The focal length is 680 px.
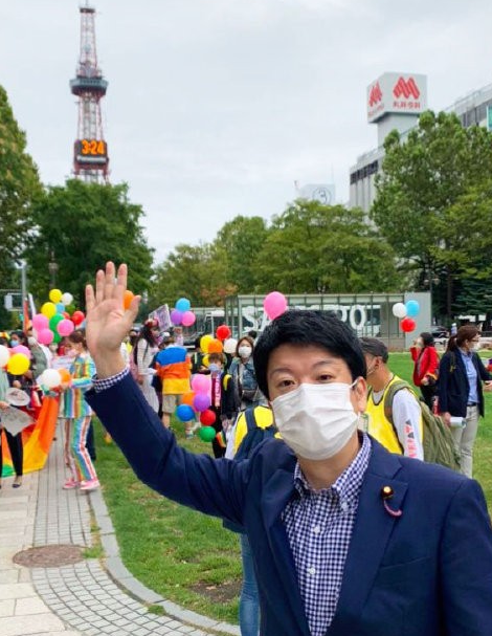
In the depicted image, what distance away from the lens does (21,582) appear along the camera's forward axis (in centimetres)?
564

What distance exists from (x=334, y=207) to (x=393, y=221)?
394 centimetres

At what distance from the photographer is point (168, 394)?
40.5 ft

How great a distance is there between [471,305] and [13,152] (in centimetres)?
3220

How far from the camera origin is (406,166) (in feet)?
150

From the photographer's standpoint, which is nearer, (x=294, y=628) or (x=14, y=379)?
(x=294, y=628)

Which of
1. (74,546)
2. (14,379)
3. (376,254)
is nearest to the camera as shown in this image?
(74,546)

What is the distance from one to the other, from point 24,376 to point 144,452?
9.83 meters

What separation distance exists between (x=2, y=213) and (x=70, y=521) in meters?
29.1

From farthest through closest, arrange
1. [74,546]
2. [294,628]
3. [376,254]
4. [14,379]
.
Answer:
[376,254], [14,379], [74,546], [294,628]

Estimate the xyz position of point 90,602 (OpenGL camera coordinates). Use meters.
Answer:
(-1.21, -2.22, -5.18)

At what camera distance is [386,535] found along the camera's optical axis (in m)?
1.48

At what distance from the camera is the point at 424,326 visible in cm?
4038

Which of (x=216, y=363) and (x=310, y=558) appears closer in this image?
(x=310, y=558)

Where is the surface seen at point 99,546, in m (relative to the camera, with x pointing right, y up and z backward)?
(-1.44, -2.26, -6.60)

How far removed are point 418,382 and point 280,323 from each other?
34.8 ft

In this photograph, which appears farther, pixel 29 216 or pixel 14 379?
pixel 29 216

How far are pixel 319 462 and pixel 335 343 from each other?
12.1 inches

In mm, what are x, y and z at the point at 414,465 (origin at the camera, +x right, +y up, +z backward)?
(394, -347, -1597)

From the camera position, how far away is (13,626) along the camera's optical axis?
476 centimetres

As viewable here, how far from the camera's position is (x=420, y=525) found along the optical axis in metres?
1.48

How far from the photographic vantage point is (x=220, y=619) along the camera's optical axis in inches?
189

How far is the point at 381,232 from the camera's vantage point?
151 feet
